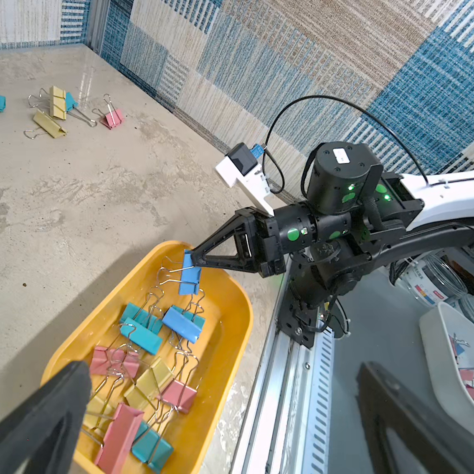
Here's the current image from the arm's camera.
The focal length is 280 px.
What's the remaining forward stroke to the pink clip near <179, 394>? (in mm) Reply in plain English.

Projected onto the approach axis, the distance from the fingertips to the pink clip near <179, 394> comes to 137 mm.

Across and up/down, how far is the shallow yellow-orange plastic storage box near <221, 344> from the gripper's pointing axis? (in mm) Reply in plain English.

The sideways and vertical offset from the gripper's axis to the shallow yellow-orange plastic storage box near <221, 344> is 7 mm left and 237 mm down.

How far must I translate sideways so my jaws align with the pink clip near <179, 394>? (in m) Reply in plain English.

To line the gripper up with the pink clip near <179, 394>, it needs to move 0.054 m left.

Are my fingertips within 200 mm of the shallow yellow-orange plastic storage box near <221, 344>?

No.

